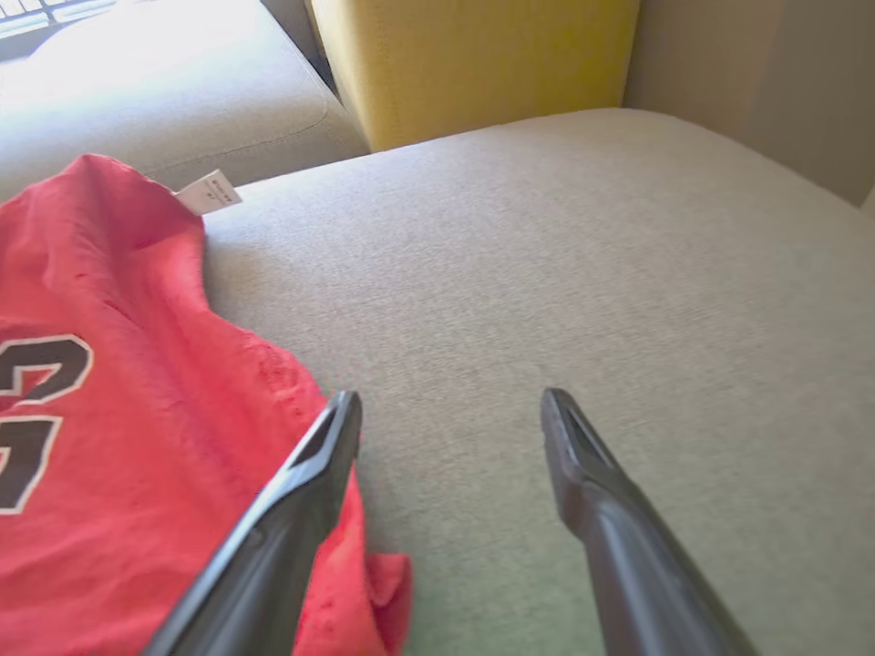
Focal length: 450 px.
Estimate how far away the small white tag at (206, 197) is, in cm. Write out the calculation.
Physical span: about 3.0 cm
Opposite edges: (187, 208), (230, 184)
Span in the image = sqrt((230 - 187)^2 + (208 - 184)^2) = 49 px
Depth = focal length * physical span / span in the image = 450 * 3.0 / 49 = 27.6 cm
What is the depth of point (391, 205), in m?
0.299
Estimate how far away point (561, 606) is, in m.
0.140
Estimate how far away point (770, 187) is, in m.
0.302
